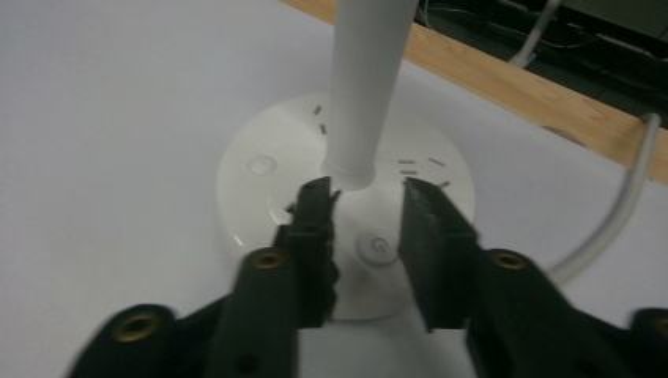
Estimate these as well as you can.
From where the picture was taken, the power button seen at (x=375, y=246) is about 13.2 cm away.
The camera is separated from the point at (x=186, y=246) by 15.8 cm.
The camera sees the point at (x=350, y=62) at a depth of 10.3 cm.
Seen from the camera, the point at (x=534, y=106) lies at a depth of 28.4 cm.
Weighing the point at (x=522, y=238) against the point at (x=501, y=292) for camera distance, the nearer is the point at (x=501, y=292).
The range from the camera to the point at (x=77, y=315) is 13.6 cm.
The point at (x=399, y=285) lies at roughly 12.4 cm from the camera.
